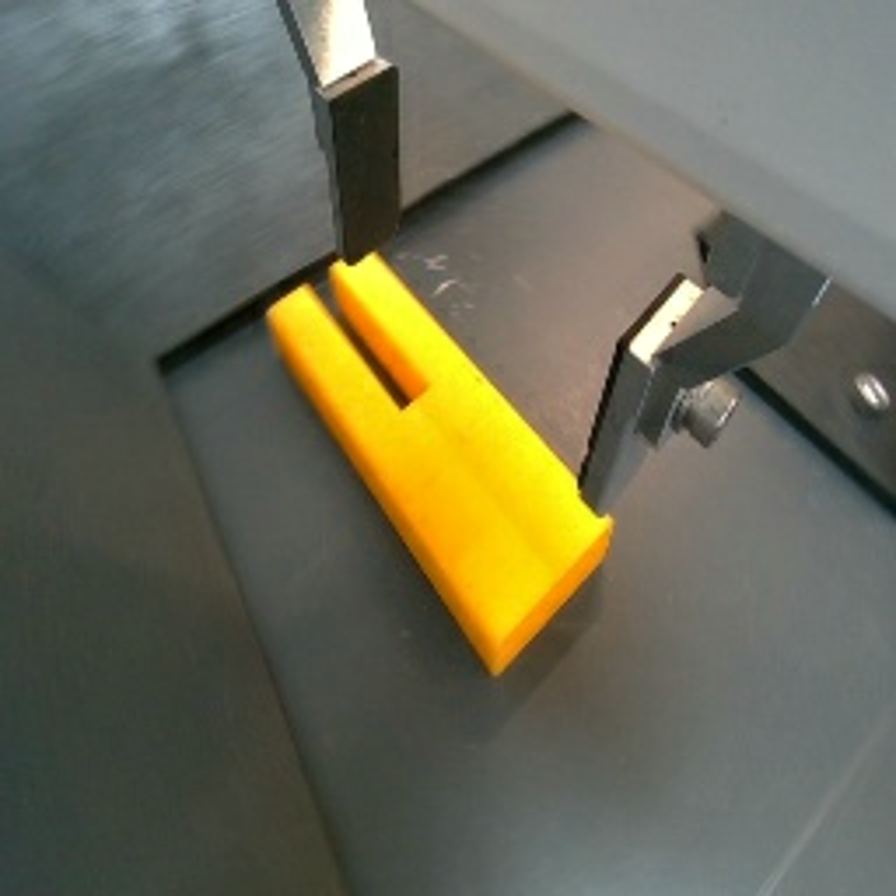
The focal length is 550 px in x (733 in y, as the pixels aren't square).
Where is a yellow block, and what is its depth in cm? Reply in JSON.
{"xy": [495, 519], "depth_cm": 18.3}
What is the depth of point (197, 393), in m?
0.245
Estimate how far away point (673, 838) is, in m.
0.154
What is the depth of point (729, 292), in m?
0.090
